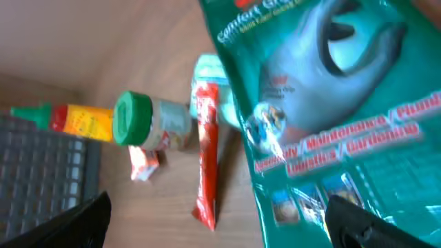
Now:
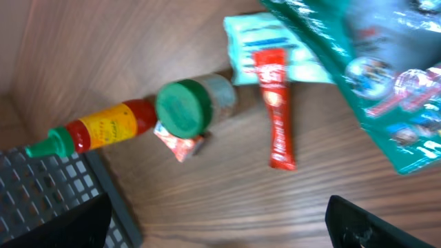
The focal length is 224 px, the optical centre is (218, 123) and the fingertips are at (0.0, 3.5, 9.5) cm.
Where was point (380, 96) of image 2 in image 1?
[270, 149]
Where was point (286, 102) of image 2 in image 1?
[211, 141]
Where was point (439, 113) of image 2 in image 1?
[322, 189]
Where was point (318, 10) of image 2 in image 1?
[245, 52]
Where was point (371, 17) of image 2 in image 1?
[286, 66]
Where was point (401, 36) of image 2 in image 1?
[306, 90]
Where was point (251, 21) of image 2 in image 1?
[211, 58]
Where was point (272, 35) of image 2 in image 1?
[220, 74]
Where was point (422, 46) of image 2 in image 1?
[323, 104]
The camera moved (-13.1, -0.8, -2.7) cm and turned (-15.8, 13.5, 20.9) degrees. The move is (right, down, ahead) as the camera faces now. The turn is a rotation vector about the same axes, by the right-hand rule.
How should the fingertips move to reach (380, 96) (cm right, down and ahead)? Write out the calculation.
Same point in image 1: (270, 149)
Lens distortion: small
Without the rotation = (270, 149) rotated by (15.8, -13.5, -20.9) degrees = (212, 77)
Shift in x = 212 - 380 = -168 px
Pixels from centre = 212 - 218 = -6 px
Depth = (focal length * move right - pixels from centre * move ahead) / shift = (224 * (-13.1) - (-6) * (-2.7)) / (-168) = (-2934.4 - 16.2) / (-168) = -2950.6 / (-168) = 17.6 cm
Right of the camera ≈ 12.9 cm
Down from the camera ≈ -2.1 cm
From the fingertips = (right, down, depth) - fingertips = (12.9, -2.1, 17.6) - (0.0, 3.5, 9.5) = (12.9, -5.6, 8.1) cm
Is that point where the fingertips would close? no
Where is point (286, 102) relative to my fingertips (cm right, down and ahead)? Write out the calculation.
Same point in image 1: (211, 141)
Lens distortion: small
Without the rotation = (211, 141) rotated by (15.8, -13.5, -20.9) degrees = (153, 91)
Shift in x = 153 - 286 = -133 px
Pixels from centre = 153 - 218 = -65 px
Depth = (focal length * move right - pixels from centre * move ahead) / shift = (224 * (-13.1) - (-65) * (-2.7)) / (-133) = (-2934.4 - 175.5) / (-133) = -3109.9 / (-133) = 23.4 cm
Right of the camera = (x - centre x) * depth / focal length = (286 - 218) * 23.4 / 224 = 7.1 cm
Down from the camera = (y - centre y) * depth / focal length = (102 - 123) * 23.4 / 224 = -2.2 cm
From the fingertips = (right, down, depth) - fingertips = (7.1, -2.2, 23.4) - (0.0, 3.5, 9.5) = (7.1, -5.7, 13.9) cm
Is that point where the fingertips would close? no
